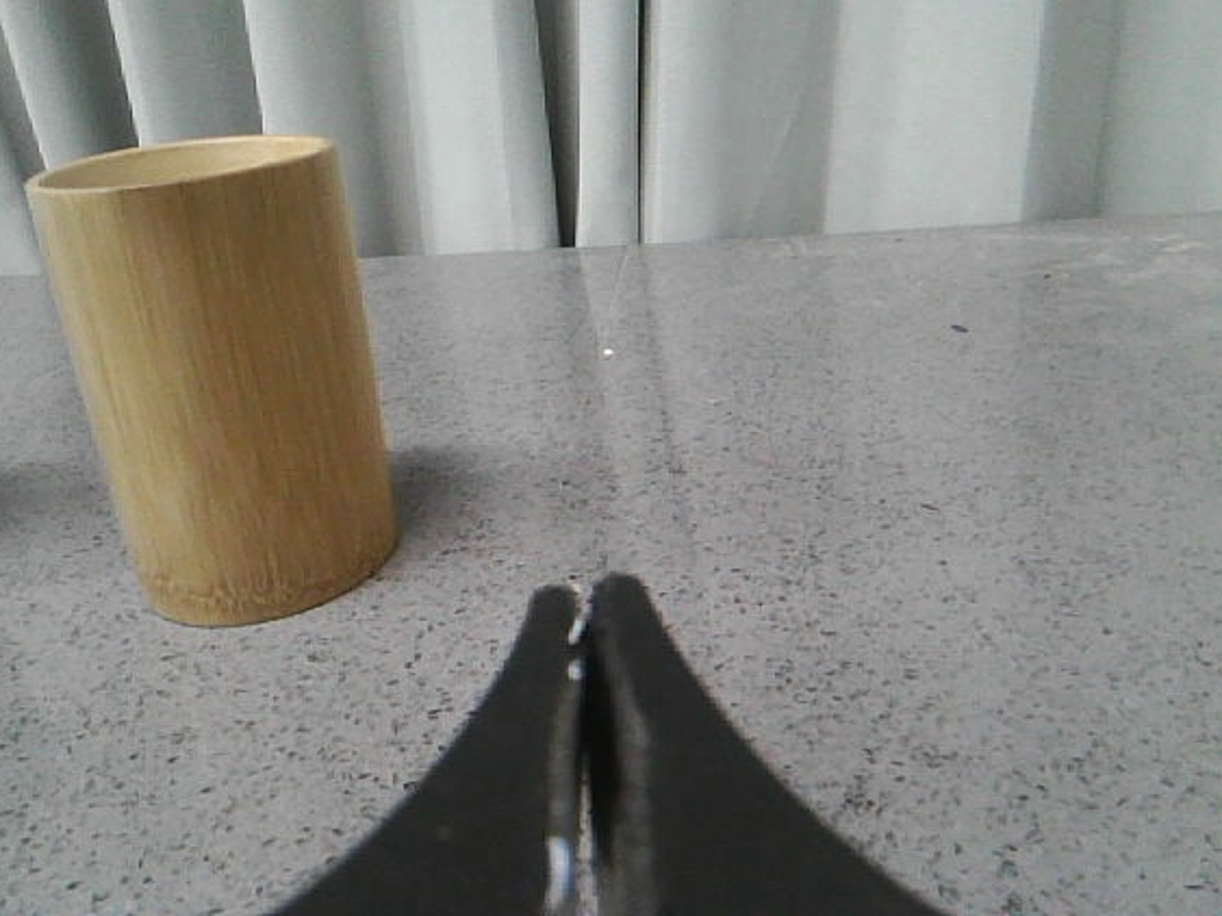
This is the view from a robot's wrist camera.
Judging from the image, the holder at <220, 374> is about 14.7 centimetres long.
